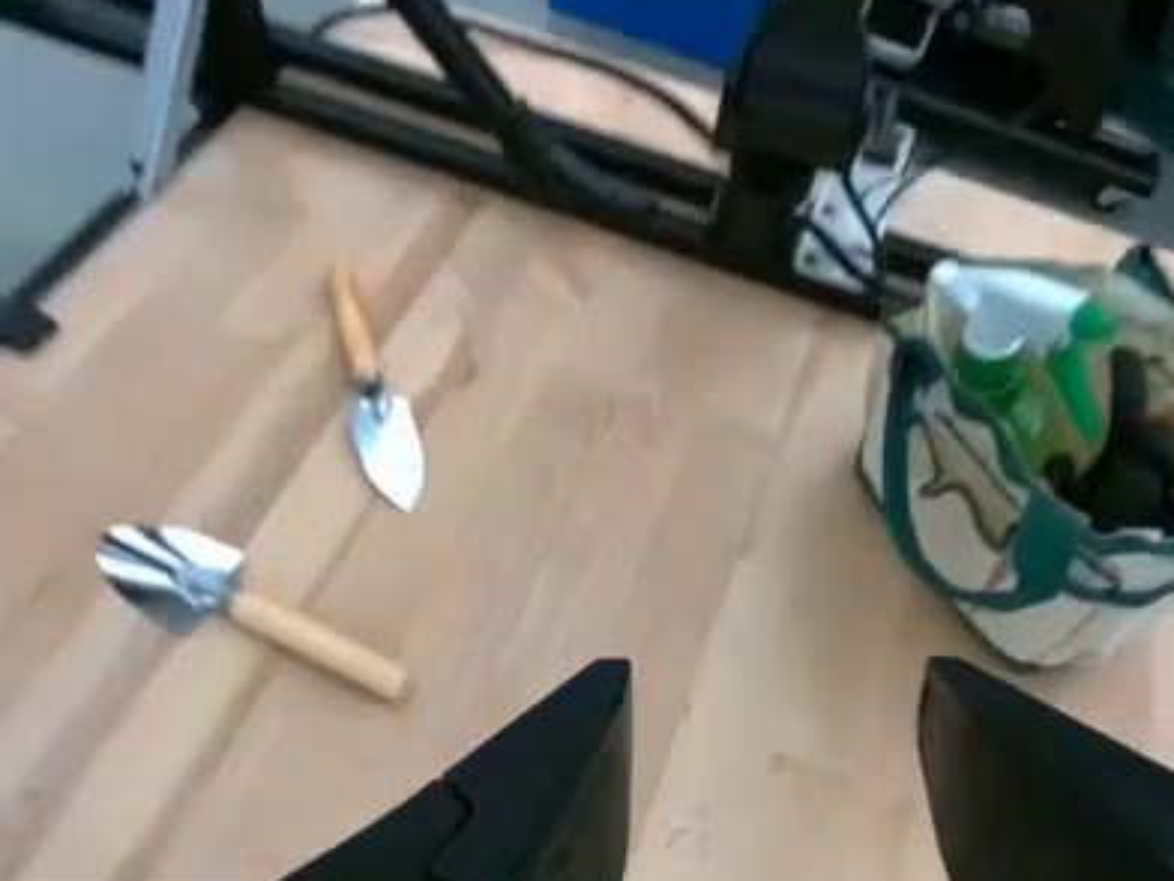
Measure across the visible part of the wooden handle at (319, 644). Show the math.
True size ≈ 9.5 cm
Endpoints: (230, 600), (404, 687)
Size in the image = √((404 - 230)² + (687 - 600)²) = 195 px
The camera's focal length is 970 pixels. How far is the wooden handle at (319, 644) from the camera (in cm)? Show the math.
Distance = focal length · true size / size in the image = 970 · 9.5 / 195 = 47.3 cm
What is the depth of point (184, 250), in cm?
58.5
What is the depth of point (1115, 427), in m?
0.430
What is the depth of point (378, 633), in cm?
47.1
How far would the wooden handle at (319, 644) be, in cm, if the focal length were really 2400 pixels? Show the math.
Distance = focal length · true size / size in the image = 2400 · 9.5 / 195 = 116.9 cm
